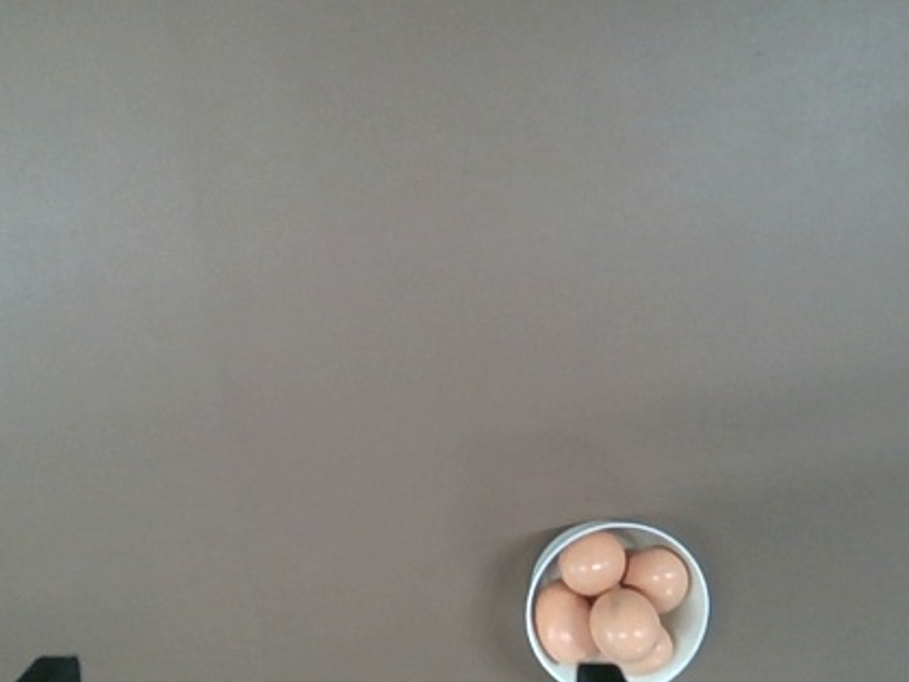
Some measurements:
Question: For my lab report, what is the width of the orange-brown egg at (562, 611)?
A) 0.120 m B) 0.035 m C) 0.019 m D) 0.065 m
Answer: B)

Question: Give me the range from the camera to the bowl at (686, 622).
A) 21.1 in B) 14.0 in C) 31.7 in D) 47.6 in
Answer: A)

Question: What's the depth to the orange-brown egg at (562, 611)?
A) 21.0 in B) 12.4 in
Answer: A)

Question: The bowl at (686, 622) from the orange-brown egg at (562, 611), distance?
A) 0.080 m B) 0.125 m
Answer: A)

